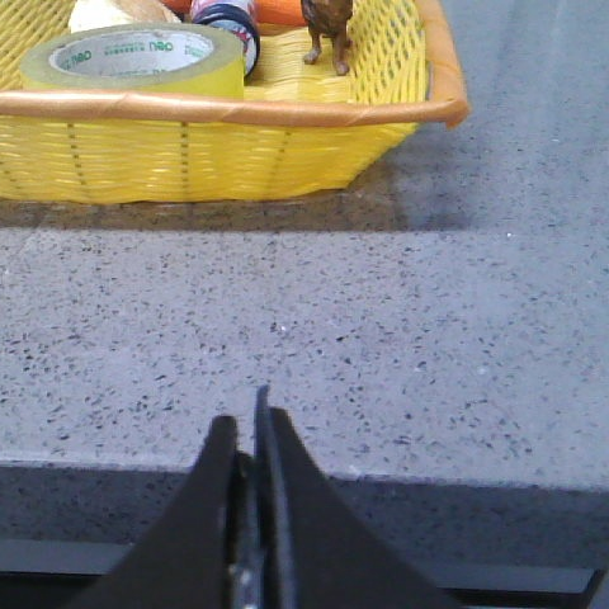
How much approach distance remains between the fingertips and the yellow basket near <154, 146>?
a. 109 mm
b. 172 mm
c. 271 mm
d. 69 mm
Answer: b.
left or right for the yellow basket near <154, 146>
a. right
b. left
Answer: b.
